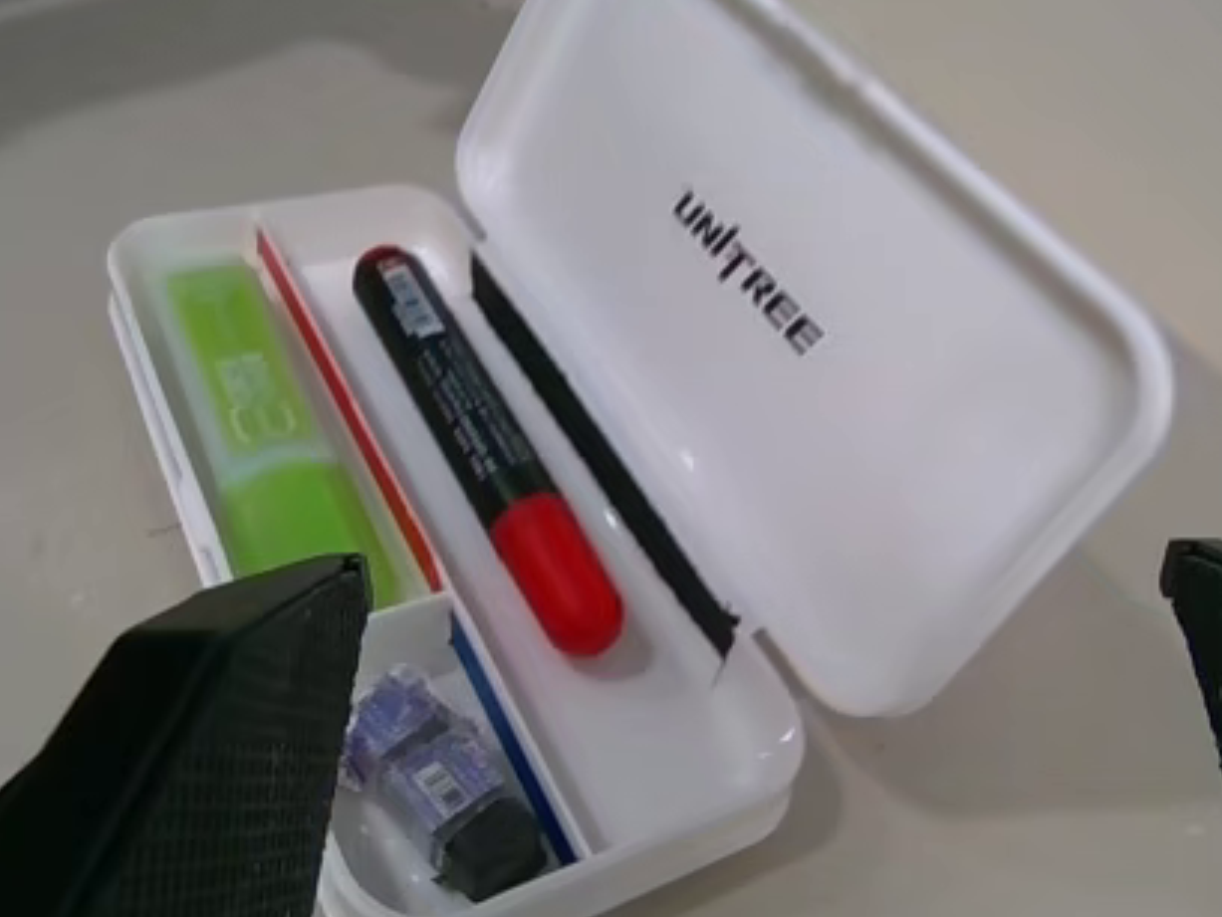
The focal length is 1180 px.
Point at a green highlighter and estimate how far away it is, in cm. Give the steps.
Pixel: (291, 503)
Edge pixels: (209, 473), (314, 422)
Apparent span = √((314 - 209)² + (473 - 422)²) = 117 px
Actual span ≈ 2.4 cm
Distance = focal length · actual span / apparent span = 1180 · 2.4 / 117 = 24.2 cm
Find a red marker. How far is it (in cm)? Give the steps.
Pixel: (536, 536)
Edge pixels: (456, 468), (521, 431)
Apparent span = √((521 - 456)² + (468 - 431)²) = 75 px
Actual span ≈ 1.6 cm
Distance = focal length · actual span / apparent span = 1180 · 1.6 / 75 = 25.2 cm
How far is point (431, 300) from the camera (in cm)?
27.8
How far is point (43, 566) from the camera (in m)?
0.24
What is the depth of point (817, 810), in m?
0.22
